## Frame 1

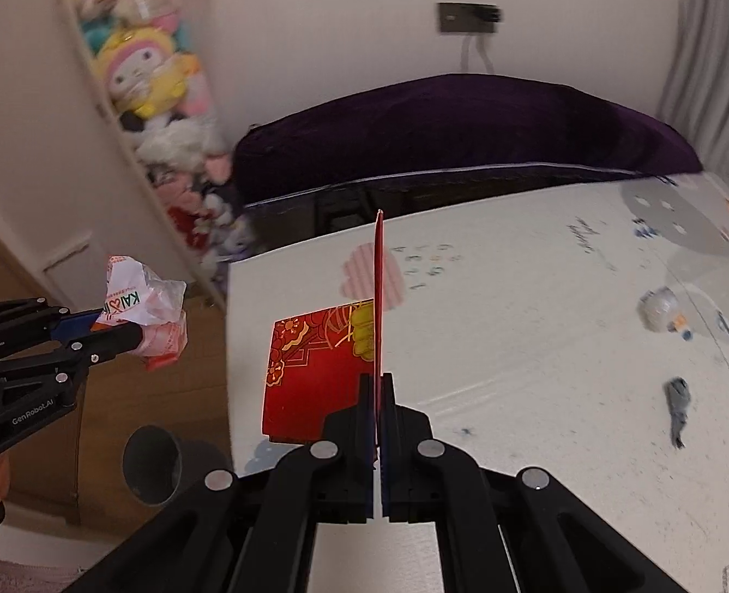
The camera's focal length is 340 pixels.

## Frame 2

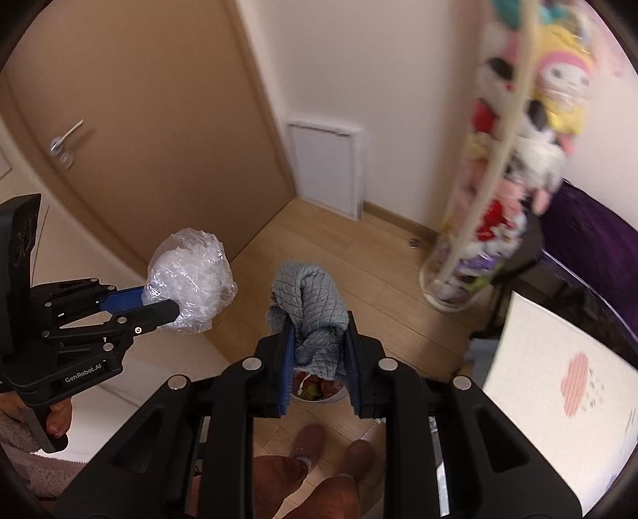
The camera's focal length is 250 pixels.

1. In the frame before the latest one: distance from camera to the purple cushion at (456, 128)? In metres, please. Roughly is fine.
0.63 meters
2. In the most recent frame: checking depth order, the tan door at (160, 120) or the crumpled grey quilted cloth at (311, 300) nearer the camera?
the crumpled grey quilted cloth
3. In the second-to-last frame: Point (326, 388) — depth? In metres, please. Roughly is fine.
0.19 meters
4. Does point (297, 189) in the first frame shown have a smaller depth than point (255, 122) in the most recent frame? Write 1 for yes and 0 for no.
1
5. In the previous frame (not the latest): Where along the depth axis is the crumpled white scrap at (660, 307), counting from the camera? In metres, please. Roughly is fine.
0.40 meters
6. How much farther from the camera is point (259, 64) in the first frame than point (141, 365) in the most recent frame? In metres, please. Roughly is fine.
0.26 meters
